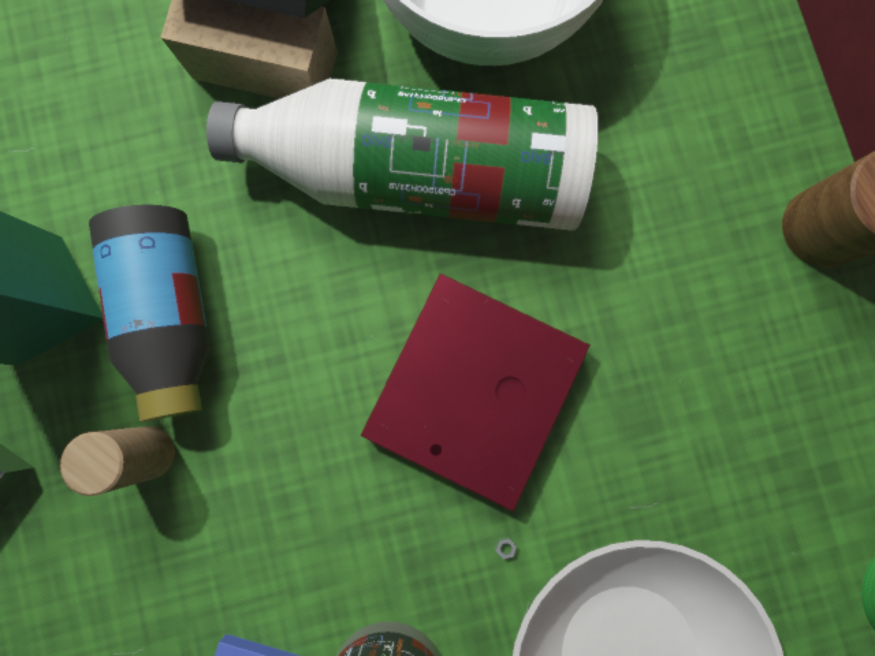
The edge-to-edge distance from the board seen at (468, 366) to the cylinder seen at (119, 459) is 104 mm.
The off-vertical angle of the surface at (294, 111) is 62°.
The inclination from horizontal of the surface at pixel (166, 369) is 37°.
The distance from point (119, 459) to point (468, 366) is 172 mm.
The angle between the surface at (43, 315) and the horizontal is 90°.
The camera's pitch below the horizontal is 84°.
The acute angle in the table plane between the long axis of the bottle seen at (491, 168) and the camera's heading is 84°.
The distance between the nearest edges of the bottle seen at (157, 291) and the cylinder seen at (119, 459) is 5 mm.
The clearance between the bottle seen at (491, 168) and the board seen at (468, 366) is 30 mm.
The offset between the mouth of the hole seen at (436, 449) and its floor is 10 mm.
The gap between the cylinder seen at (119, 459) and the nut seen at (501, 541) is 182 mm.
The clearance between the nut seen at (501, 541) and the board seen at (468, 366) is 17 mm.
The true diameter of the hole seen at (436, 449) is 6 mm.
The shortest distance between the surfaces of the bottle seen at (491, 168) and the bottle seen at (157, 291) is 32 mm.
